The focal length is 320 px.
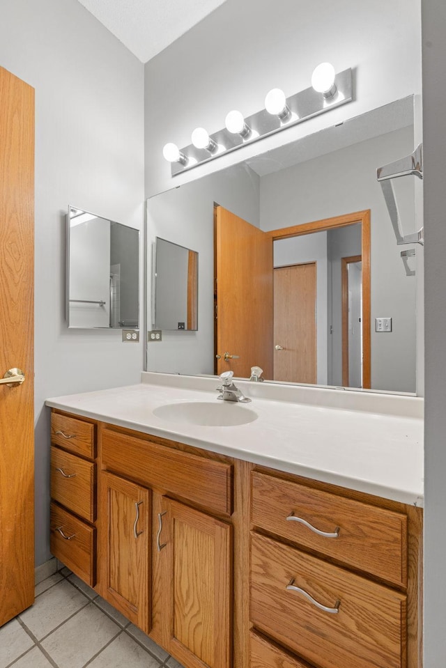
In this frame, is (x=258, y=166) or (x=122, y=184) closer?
(x=258, y=166)

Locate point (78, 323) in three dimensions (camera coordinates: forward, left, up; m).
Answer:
(1.56, 0.70, 0.05)

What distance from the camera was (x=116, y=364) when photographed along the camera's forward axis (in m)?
1.75

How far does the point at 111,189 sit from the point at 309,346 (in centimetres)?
133

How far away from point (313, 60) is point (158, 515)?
1.79 metres

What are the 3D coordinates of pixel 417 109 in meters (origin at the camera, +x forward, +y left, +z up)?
(1.11, -0.67, 0.77)

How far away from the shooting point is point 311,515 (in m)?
0.72

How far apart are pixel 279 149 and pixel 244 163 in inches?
7.2

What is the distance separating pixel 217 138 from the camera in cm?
160

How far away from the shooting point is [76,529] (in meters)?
1.31

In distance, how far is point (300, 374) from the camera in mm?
1397

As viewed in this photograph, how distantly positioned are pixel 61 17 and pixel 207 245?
1.23 m

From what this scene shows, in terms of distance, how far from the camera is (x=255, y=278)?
5.04ft

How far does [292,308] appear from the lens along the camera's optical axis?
1423mm

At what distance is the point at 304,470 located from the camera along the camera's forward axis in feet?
2.34

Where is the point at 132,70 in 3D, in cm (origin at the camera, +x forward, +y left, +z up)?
(186, 52, 152)

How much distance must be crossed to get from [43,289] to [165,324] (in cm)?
63

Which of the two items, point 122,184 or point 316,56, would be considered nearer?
point 316,56

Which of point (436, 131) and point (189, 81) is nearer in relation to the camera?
point (436, 131)

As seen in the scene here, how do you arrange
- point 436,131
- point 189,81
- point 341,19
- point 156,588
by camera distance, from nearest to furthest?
point 436,131 → point 156,588 → point 341,19 → point 189,81

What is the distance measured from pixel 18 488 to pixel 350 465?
126cm

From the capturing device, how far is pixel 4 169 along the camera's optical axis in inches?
48.1

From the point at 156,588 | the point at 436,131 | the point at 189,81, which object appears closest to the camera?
the point at 436,131
